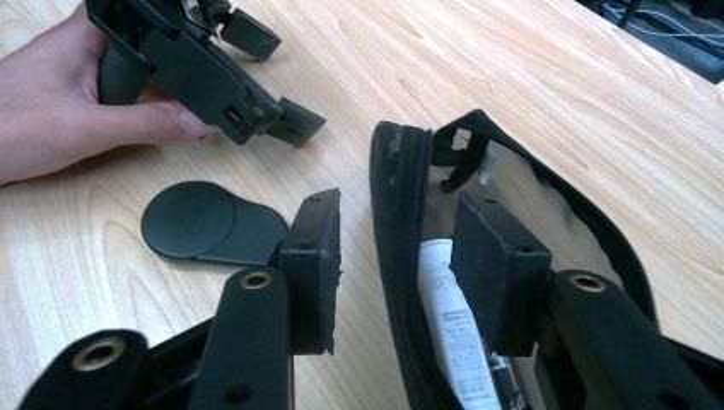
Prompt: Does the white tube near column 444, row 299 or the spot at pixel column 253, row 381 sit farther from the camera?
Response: white tube near column 444, row 299

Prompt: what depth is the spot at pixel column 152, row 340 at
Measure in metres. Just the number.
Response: 0.177

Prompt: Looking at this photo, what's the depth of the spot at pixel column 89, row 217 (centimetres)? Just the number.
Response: 20.8

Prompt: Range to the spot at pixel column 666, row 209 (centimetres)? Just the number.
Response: 25.0

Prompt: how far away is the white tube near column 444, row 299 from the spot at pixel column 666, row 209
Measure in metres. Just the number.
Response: 0.187

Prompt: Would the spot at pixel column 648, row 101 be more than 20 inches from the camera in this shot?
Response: no

